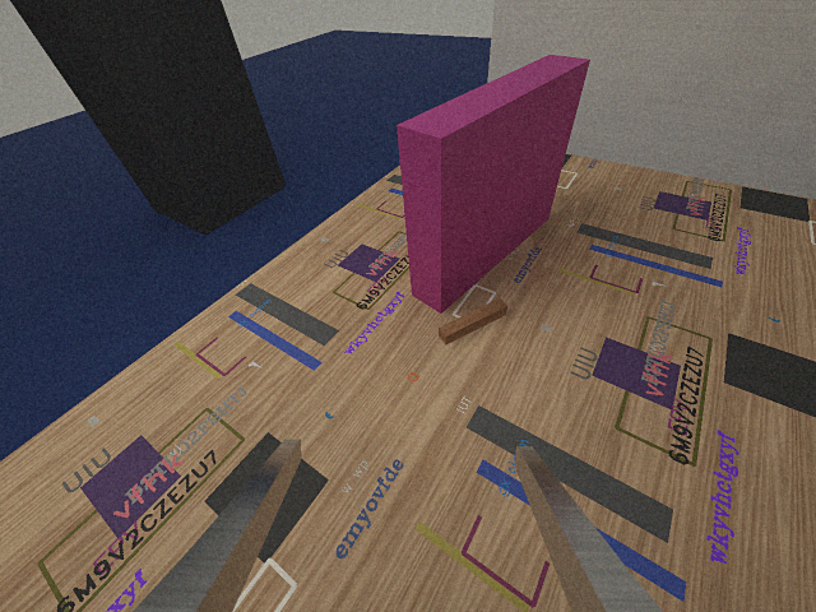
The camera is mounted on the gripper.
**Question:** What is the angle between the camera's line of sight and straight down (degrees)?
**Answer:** about 43°

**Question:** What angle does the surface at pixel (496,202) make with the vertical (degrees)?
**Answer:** about 0°

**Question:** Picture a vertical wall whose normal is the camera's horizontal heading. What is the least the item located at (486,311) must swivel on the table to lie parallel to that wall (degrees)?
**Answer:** about 29°

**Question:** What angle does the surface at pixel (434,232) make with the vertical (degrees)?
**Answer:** about 0°

